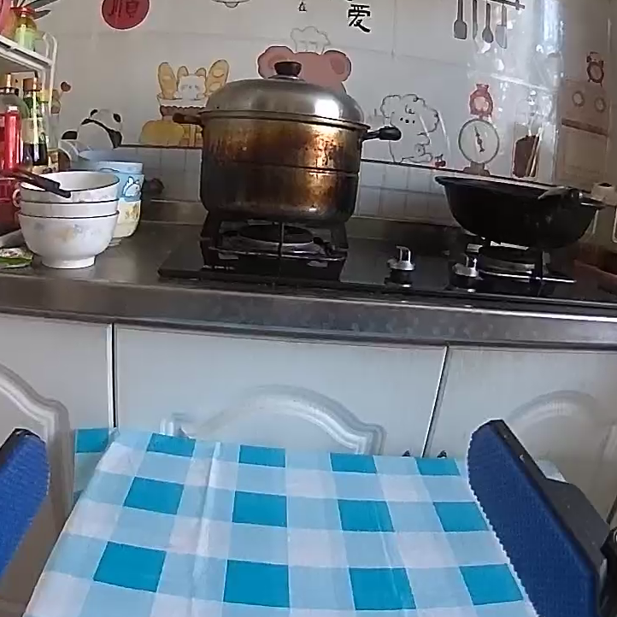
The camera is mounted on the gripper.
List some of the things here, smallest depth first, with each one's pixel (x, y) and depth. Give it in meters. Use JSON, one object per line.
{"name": "white ceramic bowl", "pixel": [51, 207], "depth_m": 0.576}
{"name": "white ceramic bowl", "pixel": [65, 243], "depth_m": 0.594}
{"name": "white ceramic bowl", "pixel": [84, 185], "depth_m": 0.684}
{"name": "large metal steamer pot", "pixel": [284, 147], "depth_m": 0.714}
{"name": "black wok", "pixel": [521, 214], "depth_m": 0.747}

